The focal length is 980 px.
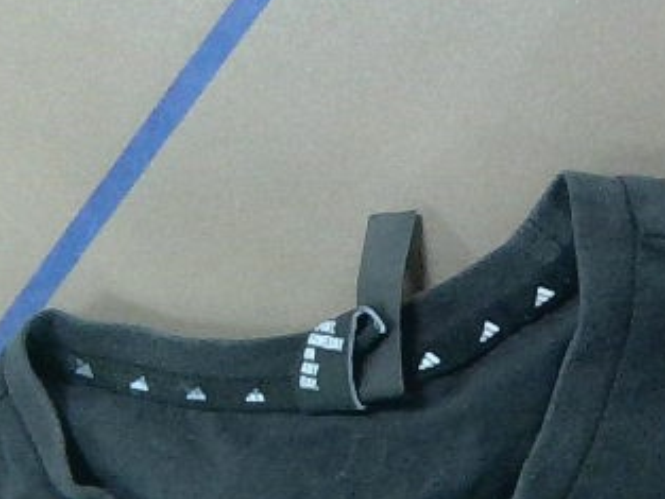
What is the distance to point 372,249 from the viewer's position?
0.972ft

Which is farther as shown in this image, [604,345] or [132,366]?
[132,366]

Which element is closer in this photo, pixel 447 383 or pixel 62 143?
pixel 447 383

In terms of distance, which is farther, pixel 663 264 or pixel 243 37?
pixel 243 37

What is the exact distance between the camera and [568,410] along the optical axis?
0.270 m

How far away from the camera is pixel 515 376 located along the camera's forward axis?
0.907 ft

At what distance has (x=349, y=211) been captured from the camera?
30.2cm

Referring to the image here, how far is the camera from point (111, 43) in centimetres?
33.3

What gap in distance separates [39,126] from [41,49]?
1.00 inches

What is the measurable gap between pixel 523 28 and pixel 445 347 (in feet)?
0.312

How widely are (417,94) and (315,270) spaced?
62 millimetres

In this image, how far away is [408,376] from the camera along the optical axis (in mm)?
286

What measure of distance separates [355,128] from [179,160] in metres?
0.060

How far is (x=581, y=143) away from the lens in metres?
0.277

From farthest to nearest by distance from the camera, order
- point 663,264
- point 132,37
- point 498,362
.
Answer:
point 132,37 > point 498,362 > point 663,264

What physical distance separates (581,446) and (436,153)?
0.313 ft

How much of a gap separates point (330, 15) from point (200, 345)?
4.30 inches

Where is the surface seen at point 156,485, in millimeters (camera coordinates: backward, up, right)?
(-314, -75, -56)

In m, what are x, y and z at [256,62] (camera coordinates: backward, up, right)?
(-0.315, 0.058, -0.024)

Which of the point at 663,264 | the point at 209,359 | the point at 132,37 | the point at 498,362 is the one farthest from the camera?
the point at 132,37

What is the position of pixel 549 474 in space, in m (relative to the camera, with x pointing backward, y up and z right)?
(-0.272, -0.064, 0.061)

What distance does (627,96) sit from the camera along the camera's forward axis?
273 millimetres

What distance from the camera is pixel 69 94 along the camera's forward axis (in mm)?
338
